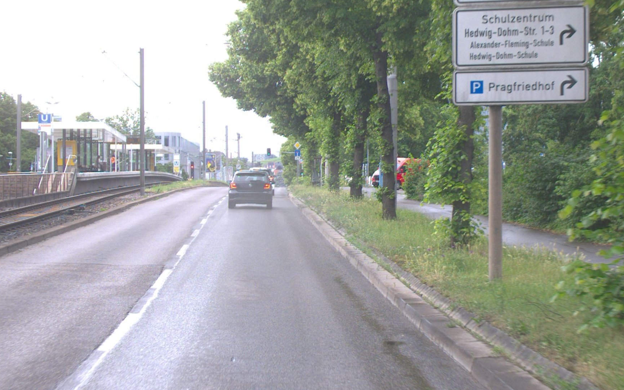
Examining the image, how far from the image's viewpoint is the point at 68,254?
73.6 ft

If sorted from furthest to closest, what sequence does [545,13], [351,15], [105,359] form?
[351,15] → [545,13] → [105,359]

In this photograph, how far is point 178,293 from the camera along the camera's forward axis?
1648 cm

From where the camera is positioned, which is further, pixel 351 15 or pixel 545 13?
pixel 351 15

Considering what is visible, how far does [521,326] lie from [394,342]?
1970mm

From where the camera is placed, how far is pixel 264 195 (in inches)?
1778

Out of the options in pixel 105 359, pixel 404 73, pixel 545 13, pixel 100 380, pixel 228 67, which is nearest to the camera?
pixel 100 380

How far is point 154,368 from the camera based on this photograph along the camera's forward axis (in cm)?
1044

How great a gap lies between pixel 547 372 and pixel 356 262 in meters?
13.0

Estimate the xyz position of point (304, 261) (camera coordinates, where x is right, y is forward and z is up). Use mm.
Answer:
(-139, 22253, -1193)

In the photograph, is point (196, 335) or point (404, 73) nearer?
point (196, 335)

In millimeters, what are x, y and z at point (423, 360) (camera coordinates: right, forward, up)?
(1008, 11094, -1482)

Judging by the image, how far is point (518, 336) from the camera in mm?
10691

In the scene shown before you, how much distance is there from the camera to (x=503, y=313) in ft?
39.2

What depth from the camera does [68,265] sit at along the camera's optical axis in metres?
19.8

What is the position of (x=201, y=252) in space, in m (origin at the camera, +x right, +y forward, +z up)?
(-2.11, 23.47, -1.09)

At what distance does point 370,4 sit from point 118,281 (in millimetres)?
17687

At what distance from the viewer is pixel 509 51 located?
613 inches

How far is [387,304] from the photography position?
15.7 meters

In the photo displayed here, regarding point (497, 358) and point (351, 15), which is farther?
point (351, 15)

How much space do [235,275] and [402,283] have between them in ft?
10.4

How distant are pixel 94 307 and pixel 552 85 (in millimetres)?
6274

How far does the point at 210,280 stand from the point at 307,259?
4.54 metres
